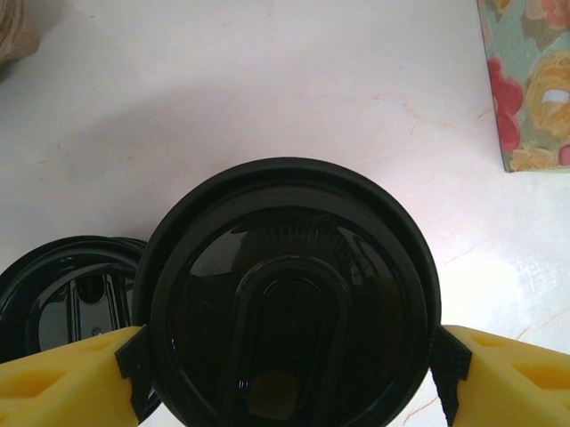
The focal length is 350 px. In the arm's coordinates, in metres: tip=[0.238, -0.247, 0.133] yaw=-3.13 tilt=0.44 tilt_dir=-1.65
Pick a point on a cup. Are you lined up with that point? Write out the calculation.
Cup: pixel (285, 310)
Where the gripper would land: (291, 343)
Gap right in the image ~ -0.002 m
Gap up in the image ~ 0.010 m
Image right, in the arm's axes = (cos(yaw), sin(yaw)) = (cos(-3.13), sin(-3.13)) = (-1.000, -0.012)
Image up, in the arm's axes = (-sin(yaw), cos(yaw)) = (0.012, -1.000)
Move = gap right * image right + gap up * image up = -0.002 * (-1.000, -0.012) + 0.010 * (0.012, -1.000) = (0.002, -0.010) m
New position = tip + move = (0.238, -0.247) + (0.002, -0.010) = (0.240, -0.257) m
Length of the move = sqrt(0.002**2 + (-0.010)**2) = 0.010 m
Lined up (within 0.02 m)? 0.010 < 0.02, so yes
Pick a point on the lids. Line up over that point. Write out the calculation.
Lids: pixel (63, 294)
Where the gripper would land: (291, 343)
Gap right in the image ~ -0.106 m
Gap up in the image ~ -0.004 m
Image right, in the arm's axes = (cos(yaw), sin(yaw)) = (cos(-3.13), sin(-3.13)) = (-1.000, -0.012)
Image up, in the arm's axes = (-sin(yaw), cos(yaw)) = (0.012, -1.000)
Move = gap right * image right + gap up * image up = -0.106 * (-1.000, -0.012) + (-0.004) * (0.012, -1.000) = (0.106, 0.005) m
New position = tip + move = (0.238, -0.247) + (0.106, 0.005) = (0.344, -0.242) m
Length of the move = sqrt(0.106**2 + 0.005**2) = 0.106 m
Lined up already (within 0.02 m)? 0.106 >= 0.02, so no
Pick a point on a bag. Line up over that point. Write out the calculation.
Bag: pixel (534, 81)
Where the gripper would land: (291, 343)
Gap right in the image ~ 0.126 m
Gap up in the image ~ 0.099 m
Image right, in the arm's axes = (cos(yaw), sin(yaw)) = (cos(-3.13), sin(-3.13)) = (-1.000, -0.012)
Image up, in the arm's axes = (-sin(yaw), cos(yaw)) = (0.012, -1.000)
Move = gap right * image right + gap up * image up = 0.126 * (-1.000, -0.012) + 0.099 * (0.012, -1.000) = (-0.125, -0.101) m
New position = tip + move = (0.238, -0.247) + (-0.125, -0.101) = (0.113, -0.348) m
Length of the move = sqrt((-0.125)**2 + (-0.101)**2) = 0.161 m
Lined up already (within 0.02 m)? 0.161 >= 0.02, so no
